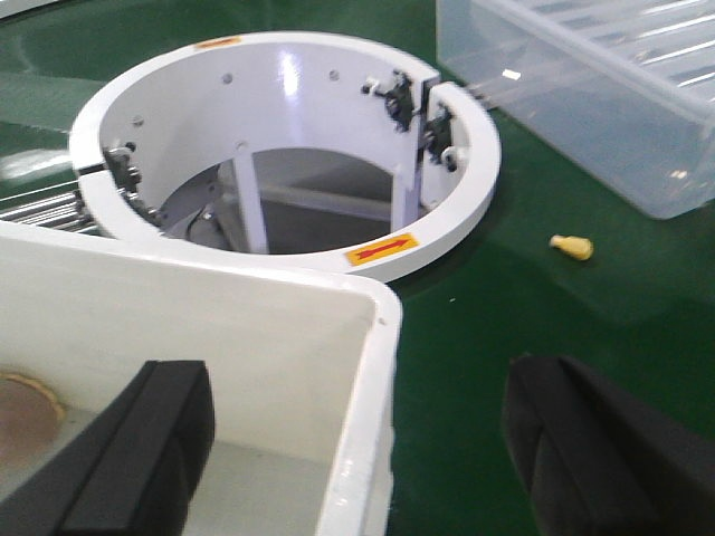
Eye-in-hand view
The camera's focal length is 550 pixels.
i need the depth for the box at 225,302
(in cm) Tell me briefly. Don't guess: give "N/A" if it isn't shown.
About 34.9 cm.
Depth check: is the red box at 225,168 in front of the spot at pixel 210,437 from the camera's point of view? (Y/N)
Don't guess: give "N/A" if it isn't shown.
N/A
